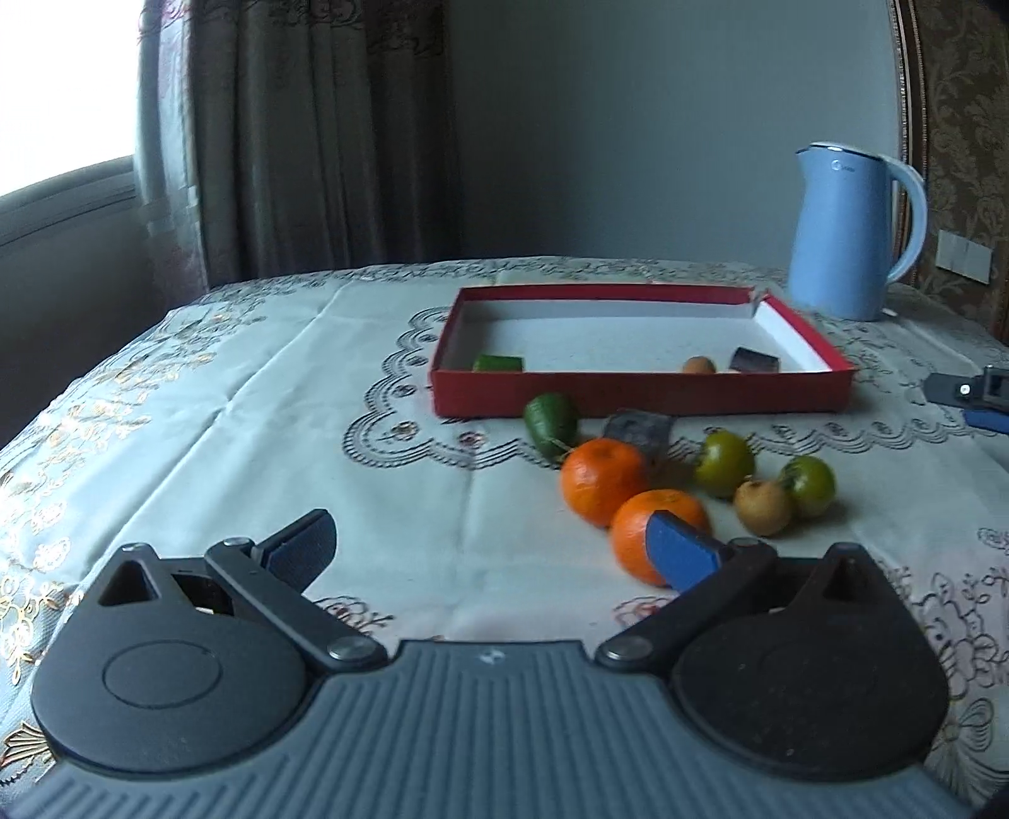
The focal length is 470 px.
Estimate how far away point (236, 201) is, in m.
0.71
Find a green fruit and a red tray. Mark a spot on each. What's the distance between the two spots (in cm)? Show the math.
Green fruit: pixel (550, 423), depth ≈ 26.0 cm
Red tray: pixel (630, 395), depth ≈ 29.0 cm
Difference in the image plane ≈ 5.8 cm
Depth difference = 29.0 - 26.0 = 3.0 cm
Total distance = √(difference in the image plane² + depth difference²) = √(5.8² + 3.0²) = 6.5 cm
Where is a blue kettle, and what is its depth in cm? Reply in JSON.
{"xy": [849, 232], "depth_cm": 44.5}
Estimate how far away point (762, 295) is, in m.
0.43
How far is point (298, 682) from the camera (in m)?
0.05
